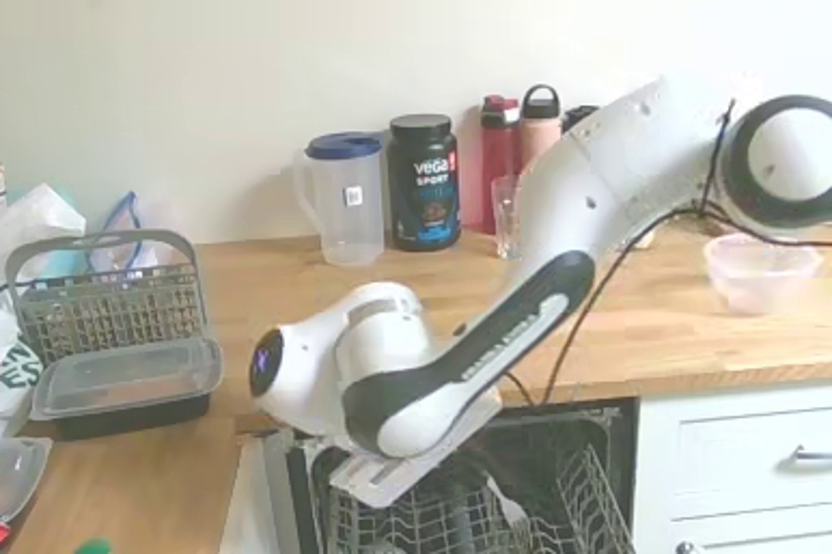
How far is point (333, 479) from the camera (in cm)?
94.6
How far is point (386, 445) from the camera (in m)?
0.73
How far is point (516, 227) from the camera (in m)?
0.72
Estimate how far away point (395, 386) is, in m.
0.73
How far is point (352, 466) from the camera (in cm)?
93.6
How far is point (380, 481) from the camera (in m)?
0.95
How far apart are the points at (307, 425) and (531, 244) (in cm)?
29.9
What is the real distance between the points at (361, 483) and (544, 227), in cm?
39.9
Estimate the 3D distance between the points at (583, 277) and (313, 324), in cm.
26.9
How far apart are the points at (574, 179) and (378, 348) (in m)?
0.23
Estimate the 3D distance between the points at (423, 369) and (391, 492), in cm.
28.7
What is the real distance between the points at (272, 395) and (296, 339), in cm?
5.8
